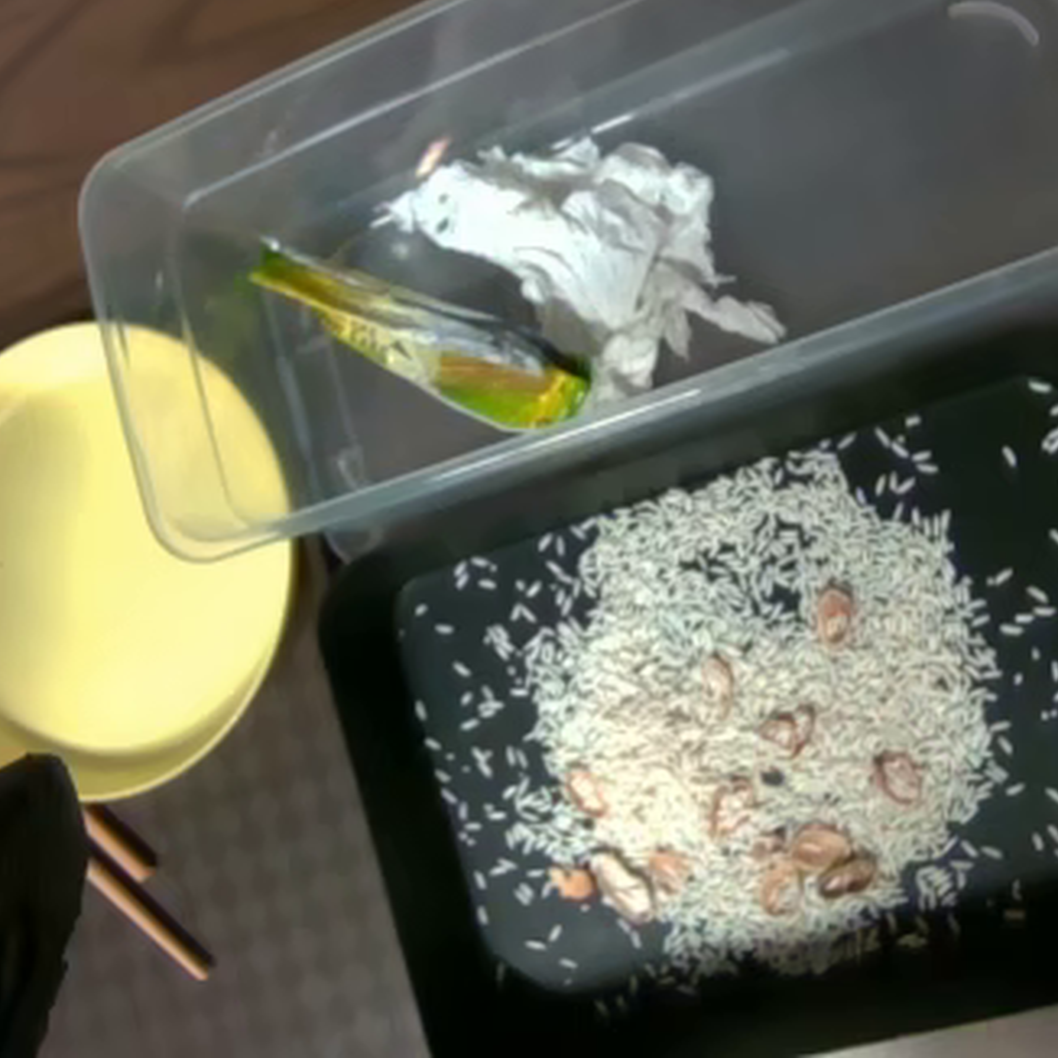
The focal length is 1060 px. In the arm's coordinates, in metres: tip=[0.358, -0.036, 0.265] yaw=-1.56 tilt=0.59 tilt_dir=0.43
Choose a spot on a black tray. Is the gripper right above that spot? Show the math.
Black tray: pixel (975, 404)
Spot straight below the gripper: (800, 654)
Offset right in the picture ≈ 0.058 m
Offset up in the picture ≈ 0.082 m
Picture right, in the arm's axes = (cos(yaw), sin(yaw)) = (cos(-1.56), sin(-1.56)) = (0.011, -1.000)
Picture up, in the arm's axes = (-sin(yaw), cos(yaw)) = (1.000, 0.011)
Move = offset right × picture right + offset up × picture up = 0.058 × (0.011, -1.000) + 0.082 × (1.000, 0.011) = (0.083, -0.057) m
New position = tip + move = (0.358, -0.036) + (0.083, -0.057) = (0.441, -0.093) m
Distance to move = √(0.083² + (-0.057)²) = 0.101 m
Lined up (within 0.02 m)? 0.101 ≥ 0.02, so no
